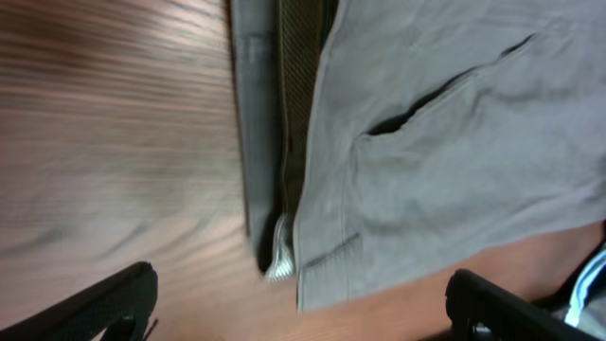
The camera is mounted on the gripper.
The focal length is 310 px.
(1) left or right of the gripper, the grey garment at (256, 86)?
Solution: Left.
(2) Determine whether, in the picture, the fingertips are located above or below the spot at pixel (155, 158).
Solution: Below.
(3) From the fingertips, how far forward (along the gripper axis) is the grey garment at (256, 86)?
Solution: About 83 mm.
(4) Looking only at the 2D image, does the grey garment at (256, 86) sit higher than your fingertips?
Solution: Yes.
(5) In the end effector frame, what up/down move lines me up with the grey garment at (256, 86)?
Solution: 43 mm up.
